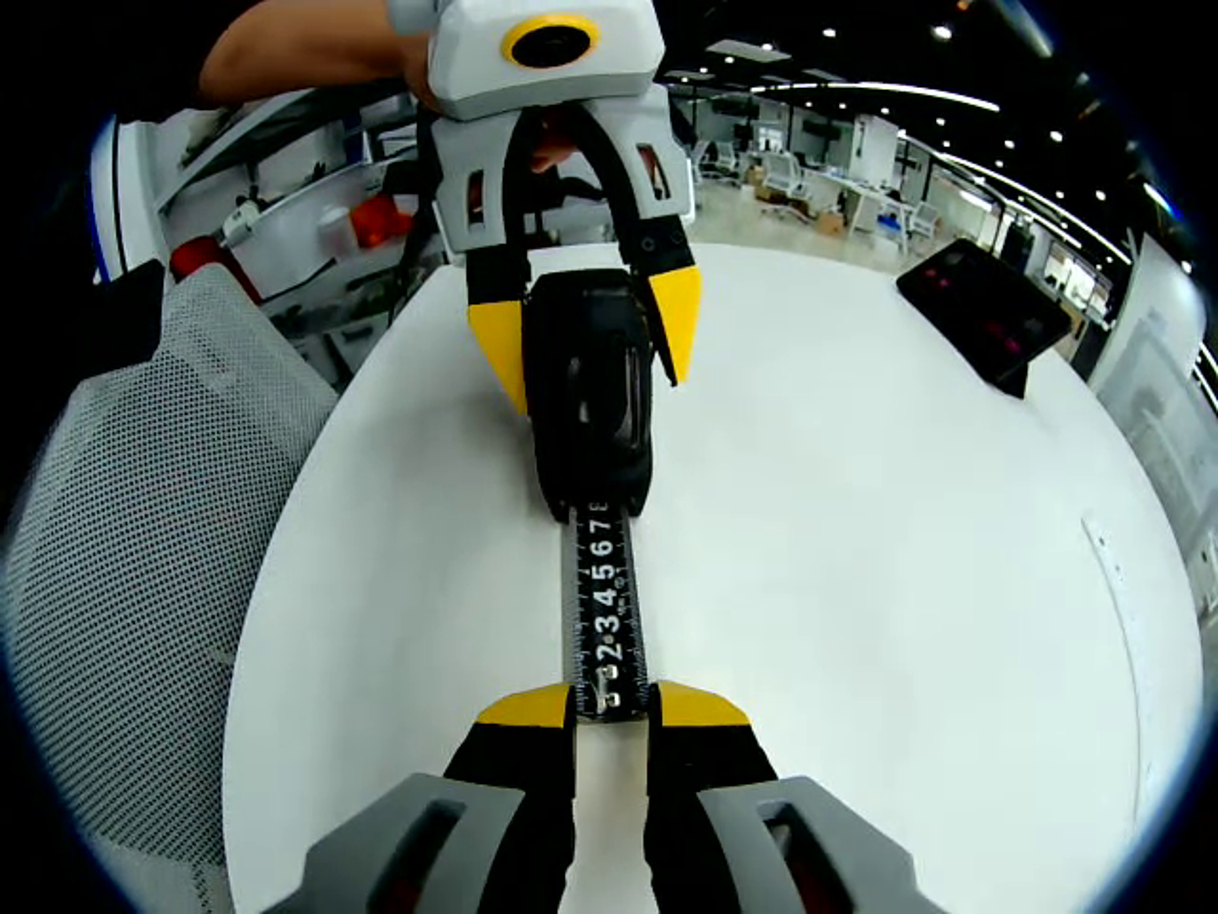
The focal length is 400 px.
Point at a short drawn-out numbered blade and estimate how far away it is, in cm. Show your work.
Location: (602, 614)
Edge pixels: (568, 613), (636, 611)
Size in pixels = √((636 - 568)² + (613 - 611)²) = 68 px
Real size ≈ 2.3 cm
Depth = focal length × real size / size in pixels = 400 × 2.3 / 68 = 13.5 cm
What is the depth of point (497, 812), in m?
0.045
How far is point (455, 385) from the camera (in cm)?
24.0
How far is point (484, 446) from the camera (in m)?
0.202
